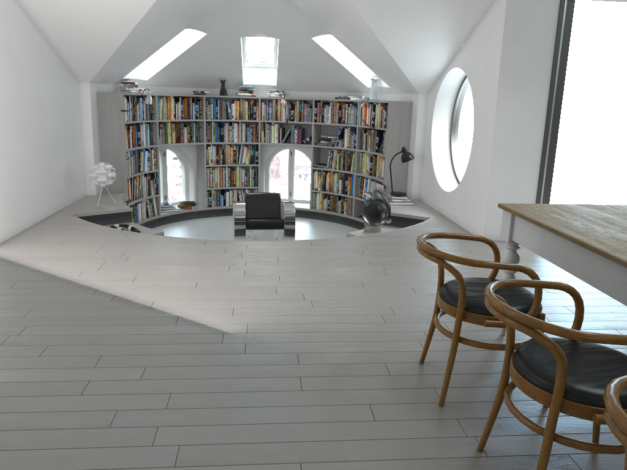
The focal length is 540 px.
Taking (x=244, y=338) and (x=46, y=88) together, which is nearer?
(x=244, y=338)

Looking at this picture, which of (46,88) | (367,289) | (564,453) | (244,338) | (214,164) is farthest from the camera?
(214,164)

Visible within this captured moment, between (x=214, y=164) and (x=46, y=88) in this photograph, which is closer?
(x=46, y=88)

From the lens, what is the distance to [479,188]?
5617mm

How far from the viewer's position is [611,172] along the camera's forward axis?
27.6 ft

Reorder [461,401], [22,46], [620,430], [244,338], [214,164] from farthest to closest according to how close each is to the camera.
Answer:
[214,164], [22,46], [244,338], [461,401], [620,430]

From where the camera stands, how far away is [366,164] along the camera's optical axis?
8.60m

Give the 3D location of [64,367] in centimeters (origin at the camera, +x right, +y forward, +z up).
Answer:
(-126, 275, -75)

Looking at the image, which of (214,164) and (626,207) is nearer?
(626,207)

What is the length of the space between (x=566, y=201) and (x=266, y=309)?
19.8 ft

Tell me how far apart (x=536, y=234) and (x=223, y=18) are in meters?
6.08

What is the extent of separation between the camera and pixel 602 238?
2403 millimetres

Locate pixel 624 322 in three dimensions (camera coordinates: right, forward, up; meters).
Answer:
(2.03, 3.55, -0.68)

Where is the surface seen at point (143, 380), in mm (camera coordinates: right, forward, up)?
(-827, 2642, -790)

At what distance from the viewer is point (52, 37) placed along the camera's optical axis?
587 cm

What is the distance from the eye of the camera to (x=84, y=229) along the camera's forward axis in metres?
5.48

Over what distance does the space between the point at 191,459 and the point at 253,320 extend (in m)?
1.34

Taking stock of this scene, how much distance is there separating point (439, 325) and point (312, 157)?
22.5ft

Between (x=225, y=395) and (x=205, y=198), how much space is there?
695 centimetres

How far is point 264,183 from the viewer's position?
994 cm

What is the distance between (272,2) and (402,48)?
7.46 feet

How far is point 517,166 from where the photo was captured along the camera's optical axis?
5402 mm

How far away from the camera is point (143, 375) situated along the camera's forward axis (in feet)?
8.84
